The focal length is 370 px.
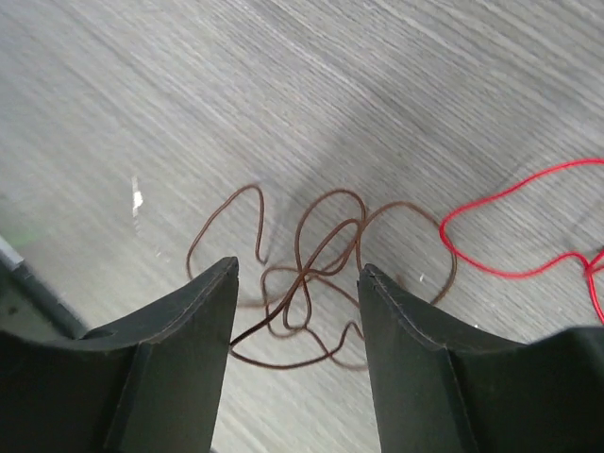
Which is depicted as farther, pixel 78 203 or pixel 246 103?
pixel 78 203

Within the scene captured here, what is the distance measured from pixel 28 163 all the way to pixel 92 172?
5.2cm

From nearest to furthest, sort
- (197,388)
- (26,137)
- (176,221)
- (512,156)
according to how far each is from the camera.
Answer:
(197,388), (512,156), (176,221), (26,137)

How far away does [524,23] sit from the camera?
0.150 meters

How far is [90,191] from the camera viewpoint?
22.7 centimetres

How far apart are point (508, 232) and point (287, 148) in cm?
11.1

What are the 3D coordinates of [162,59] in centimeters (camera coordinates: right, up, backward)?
(-7.6, 9.0, -19.9)

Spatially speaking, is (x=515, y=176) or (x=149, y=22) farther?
(x=149, y=22)

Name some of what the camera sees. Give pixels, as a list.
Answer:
- brown cable (326, 247)

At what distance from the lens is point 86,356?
0.047 meters

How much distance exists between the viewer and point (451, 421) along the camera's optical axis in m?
0.063

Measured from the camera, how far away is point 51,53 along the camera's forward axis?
0.716 ft

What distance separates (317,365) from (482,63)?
168 millimetres

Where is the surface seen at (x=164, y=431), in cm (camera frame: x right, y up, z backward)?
(-2.8, -4.2, -7.5)

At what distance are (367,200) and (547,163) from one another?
7.8cm

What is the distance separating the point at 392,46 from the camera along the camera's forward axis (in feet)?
0.544

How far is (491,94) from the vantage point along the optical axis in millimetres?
158

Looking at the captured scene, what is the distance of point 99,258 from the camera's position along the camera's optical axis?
23.3 cm
